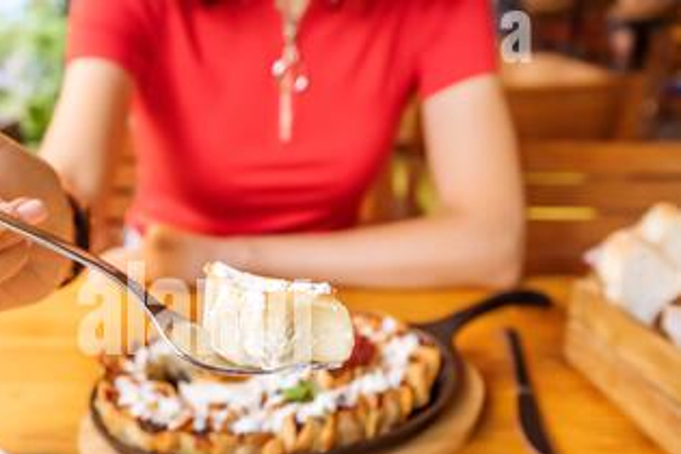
Which one's further back, the spot at 312,442 or the spot at 580,377?
spot at 580,377
Which one's further back, the baked dish in skillet at 266,401 or the spot at 55,349?
spot at 55,349
i need the depth for the spot at 604,385
(Unit: cm) Digits only.
75.4
how far between the spot at 312,442 and the baked dish in skillet at 266,401
(Unit: cm) Digits only.
4.9
What's the spatial distance between the spot at 55,349 and the spot at 604,385 (cm)? Digits only.
38.4
